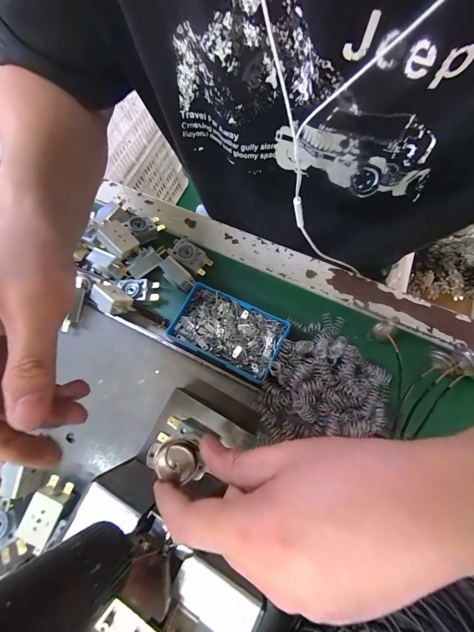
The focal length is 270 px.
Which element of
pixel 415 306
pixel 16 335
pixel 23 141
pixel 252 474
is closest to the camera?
pixel 16 335

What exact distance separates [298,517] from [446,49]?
239 millimetres

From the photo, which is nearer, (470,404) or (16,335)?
(16,335)

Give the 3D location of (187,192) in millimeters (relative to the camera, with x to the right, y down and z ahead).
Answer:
(-228, -564, 1237)

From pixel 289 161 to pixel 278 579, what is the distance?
0.286m

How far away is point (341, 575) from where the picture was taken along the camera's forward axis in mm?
111

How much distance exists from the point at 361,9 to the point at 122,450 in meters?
0.361

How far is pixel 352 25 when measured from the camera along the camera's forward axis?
0.498ft

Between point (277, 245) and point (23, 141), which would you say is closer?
point (23, 141)

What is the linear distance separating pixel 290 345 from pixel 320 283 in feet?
0.290

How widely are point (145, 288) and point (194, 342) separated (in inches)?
3.57

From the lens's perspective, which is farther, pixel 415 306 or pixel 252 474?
pixel 415 306

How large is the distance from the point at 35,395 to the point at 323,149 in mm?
254

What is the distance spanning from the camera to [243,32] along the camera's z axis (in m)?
0.175

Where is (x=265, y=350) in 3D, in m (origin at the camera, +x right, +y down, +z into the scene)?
(0.030, 0.036, 0.284)

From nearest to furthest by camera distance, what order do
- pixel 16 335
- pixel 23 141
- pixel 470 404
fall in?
pixel 16 335 → pixel 23 141 → pixel 470 404

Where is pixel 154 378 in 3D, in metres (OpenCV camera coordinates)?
(-0.083, 0.063, 0.273)

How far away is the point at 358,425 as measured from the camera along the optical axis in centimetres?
24.3

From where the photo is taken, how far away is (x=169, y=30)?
0.619ft

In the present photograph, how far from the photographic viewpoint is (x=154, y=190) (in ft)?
3.451

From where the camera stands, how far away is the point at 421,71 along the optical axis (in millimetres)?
151

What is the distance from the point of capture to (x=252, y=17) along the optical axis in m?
0.165

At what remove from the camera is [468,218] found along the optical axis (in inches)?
8.28
